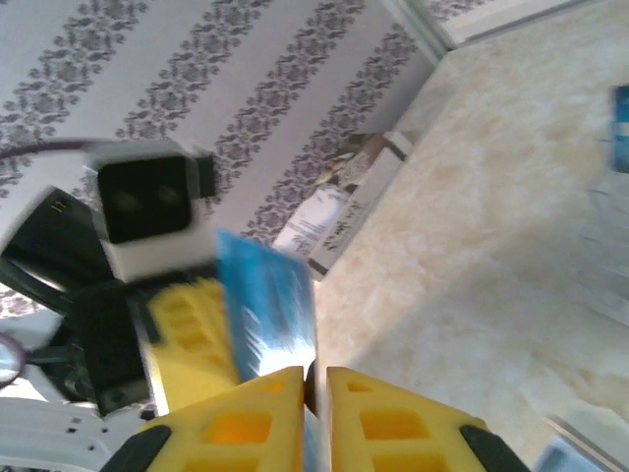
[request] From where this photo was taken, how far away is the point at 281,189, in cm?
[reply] 74.2
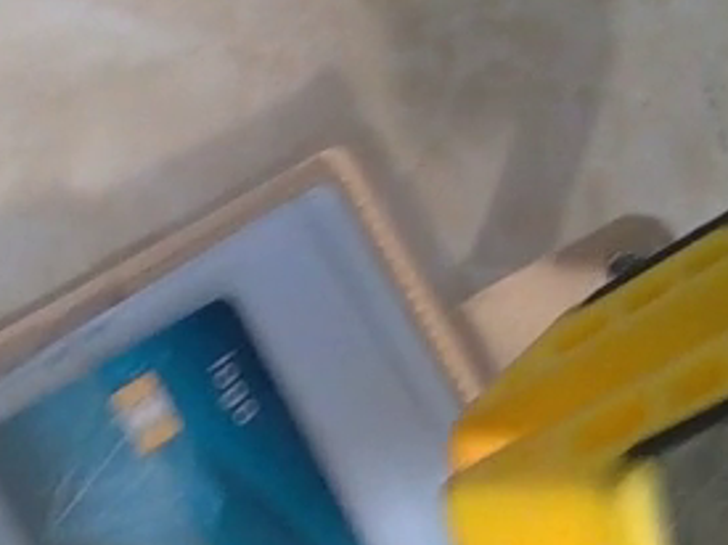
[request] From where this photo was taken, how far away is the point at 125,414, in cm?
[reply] 16.4
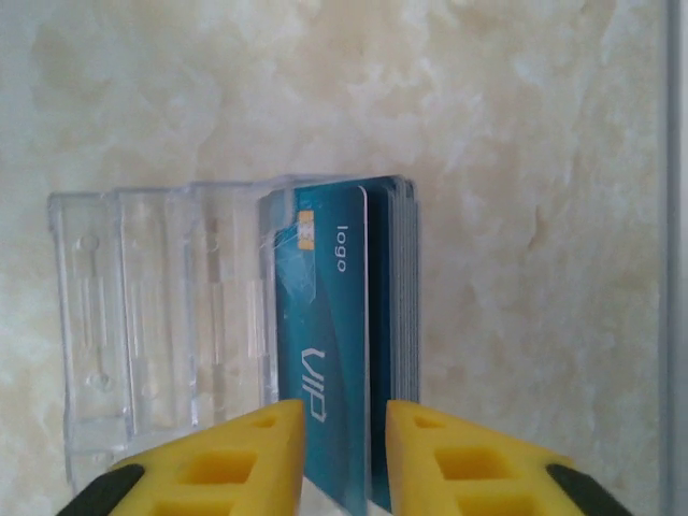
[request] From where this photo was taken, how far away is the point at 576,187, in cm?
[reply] 27.8
